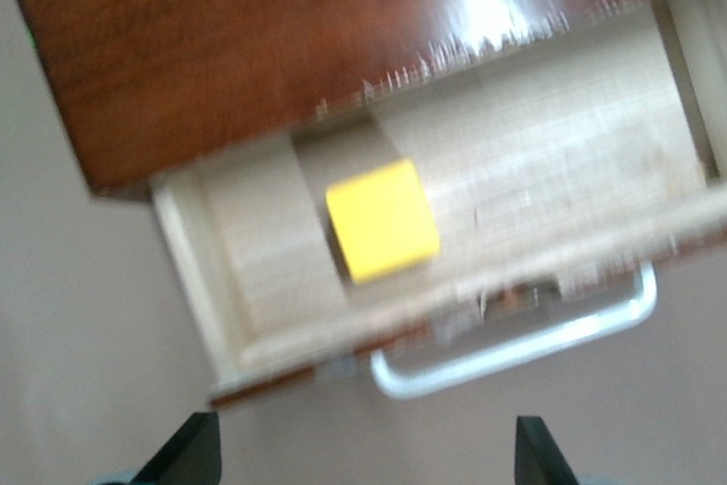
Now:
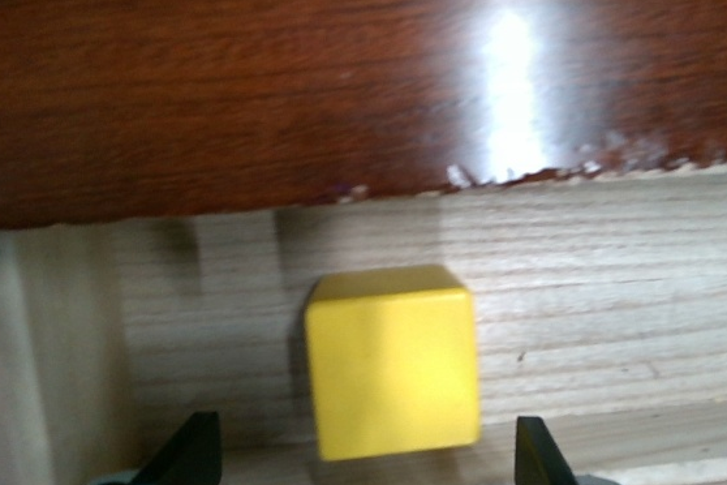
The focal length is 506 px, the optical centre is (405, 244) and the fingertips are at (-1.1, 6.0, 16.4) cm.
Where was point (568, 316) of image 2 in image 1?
[498, 182]
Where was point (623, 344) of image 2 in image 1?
[541, 193]
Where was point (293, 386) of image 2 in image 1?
[332, 259]
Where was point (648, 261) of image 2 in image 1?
[539, 134]
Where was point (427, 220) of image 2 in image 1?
[392, 141]
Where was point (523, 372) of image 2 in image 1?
[479, 226]
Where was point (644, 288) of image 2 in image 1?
[543, 153]
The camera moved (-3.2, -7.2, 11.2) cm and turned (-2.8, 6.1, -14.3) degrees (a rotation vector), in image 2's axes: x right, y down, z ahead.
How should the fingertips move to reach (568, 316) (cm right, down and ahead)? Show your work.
In image 1: (498, 182)
Lens distortion: small
With the camera's turn undone = (498, 182) rotated by (2.8, -6.1, 14.3) degrees = (459, 176)
Parallax in y = 176 - 316 = -140 px
Pixels from centre = 176 - 244 = -68 px
Depth = (focal length * move down - pixels from centre * move ahead) / parallax = (506 * (-7.2) - (-68) * 11.2) / (-140) = (-3643.2 - (-761.6)) / (-140) = -2881.6 / (-140) = 20.6 cm
Right of the camera = (x - centre x) * depth / focal length = (568 - 405) * 20.6 / 506 = 6.6 cm
Down from the camera = (y - centre y) * depth / focal length = (316 - 244) * 20.6 / 506 = 2.9 cm
Offset = (right, down, depth) - fingertips = (6.6, 2.9, 20.6) - (-1.1, 6.0, 16.4) = (7.7, -3.1, 4.2) cm
Would closing now pinch that exact spot? no
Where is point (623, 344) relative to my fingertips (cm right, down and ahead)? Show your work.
In image 1: (541, 193)
Lens distortion: small
With the camera's turn undone = (541, 193) rotated by (2.8, -6.1, 14.3) degrees = (497, 198)
Parallax in y = 198 - 344 = -146 px
Pixels from centre = 198 - 244 = -46 px
Depth = (focal length * move down - pixels from centre * move ahead) / parallax = (506 * (-7.2) - (-46) * 11.2) / (-146) = (-3643.2 - (-515.2)) / (-146) = -3128 / (-146) = 21.4 cm
Right of the camera = (x - centre x) * depth / focal length = (623 - 405) * 21.4 / 506 = 9.2 cm
Down from the camera = (y - centre y) * depth / focal length = (344 - 244) * 21.4 / 506 = 4.2 cm
Offset = (right, down, depth) - fingertips = (9.2, 4.2, 21.4) - (-1.1, 6.0, 16.4) = (10.3, -1.8, 5.0) cm
Would closing now pinch that exact spot? no
